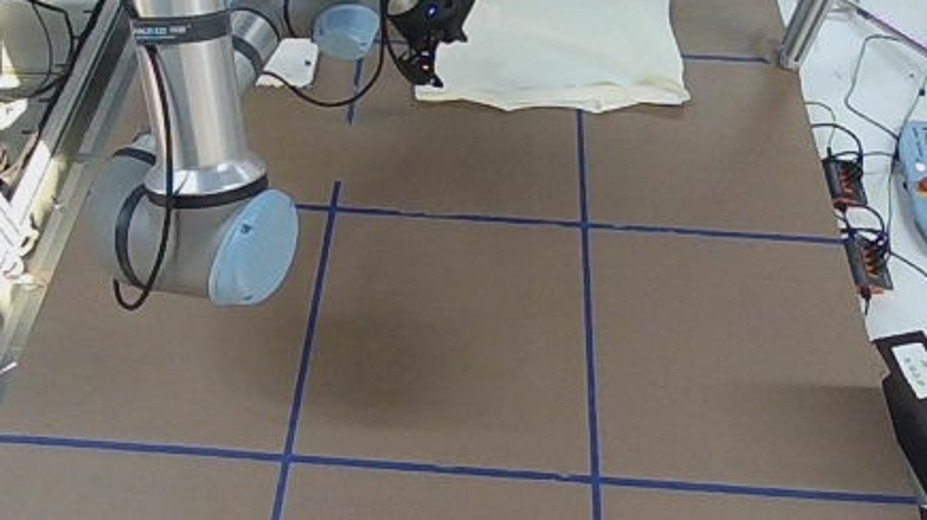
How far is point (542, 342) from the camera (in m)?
1.122
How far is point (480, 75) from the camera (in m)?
1.424
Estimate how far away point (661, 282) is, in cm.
118.2
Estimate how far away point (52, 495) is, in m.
0.996
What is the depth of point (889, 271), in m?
1.288
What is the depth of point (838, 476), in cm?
100.9
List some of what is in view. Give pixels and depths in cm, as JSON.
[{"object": "pink reach grabber stick", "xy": [851, 3], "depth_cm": 168.0}]
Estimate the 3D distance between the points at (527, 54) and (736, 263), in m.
0.540
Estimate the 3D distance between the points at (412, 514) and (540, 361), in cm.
27.3
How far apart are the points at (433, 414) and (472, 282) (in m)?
0.216
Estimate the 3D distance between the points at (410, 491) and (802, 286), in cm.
65.5
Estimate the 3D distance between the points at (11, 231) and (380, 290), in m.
1.412
